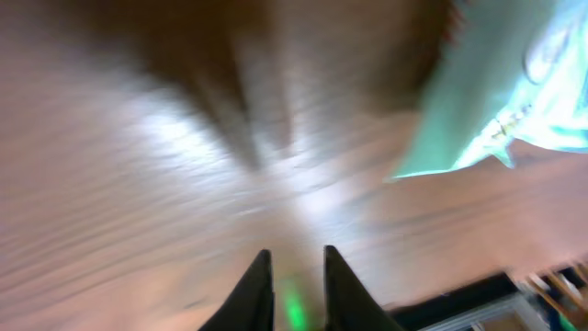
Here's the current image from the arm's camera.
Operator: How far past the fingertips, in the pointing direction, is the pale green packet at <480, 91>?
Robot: 3.6 centimeters
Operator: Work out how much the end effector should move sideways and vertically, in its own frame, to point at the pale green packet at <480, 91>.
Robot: 6.8 centimeters to the right / 5.1 centimeters up
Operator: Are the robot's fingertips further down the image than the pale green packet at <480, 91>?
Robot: yes
